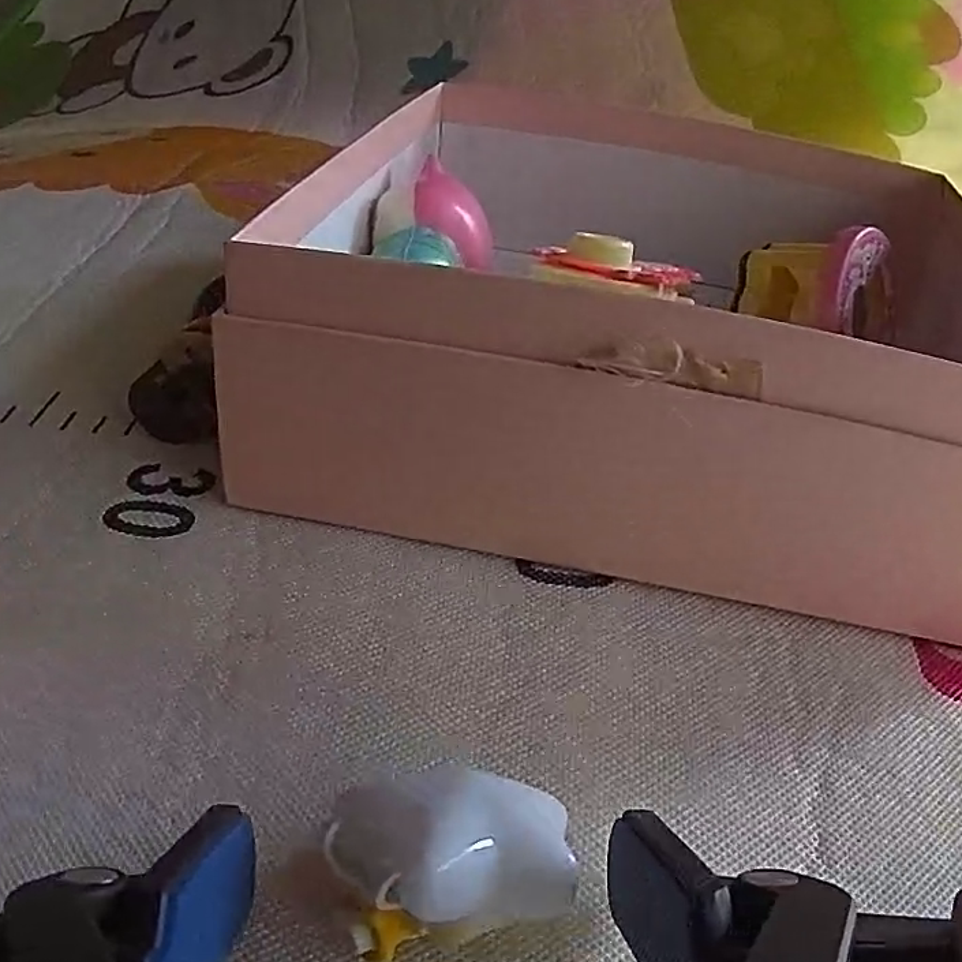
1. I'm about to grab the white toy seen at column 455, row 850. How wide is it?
In reality, the white toy seen at column 455, row 850 is 35 mm wide.
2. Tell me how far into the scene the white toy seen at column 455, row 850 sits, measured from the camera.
The range from the camera to the white toy seen at column 455, row 850 is 141 mm.
